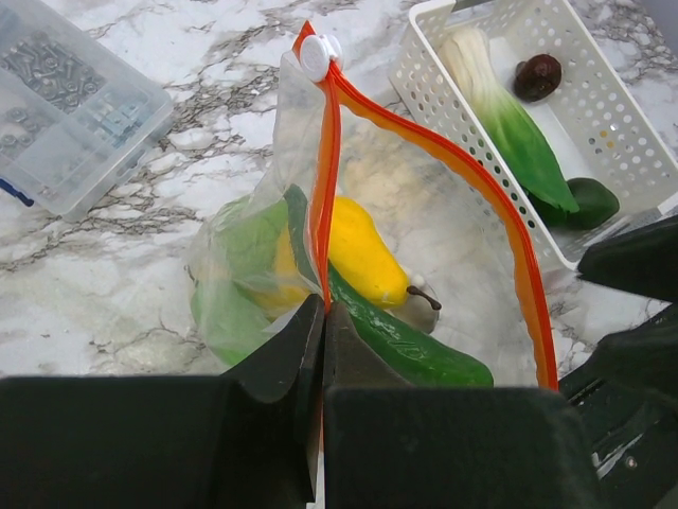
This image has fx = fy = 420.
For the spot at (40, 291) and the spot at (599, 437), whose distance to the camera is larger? the spot at (599, 437)
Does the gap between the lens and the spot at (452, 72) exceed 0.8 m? no
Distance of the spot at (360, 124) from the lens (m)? ~0.443 m
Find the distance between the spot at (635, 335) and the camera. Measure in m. ~0.108 m
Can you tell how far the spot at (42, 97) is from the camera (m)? ~0.350 m
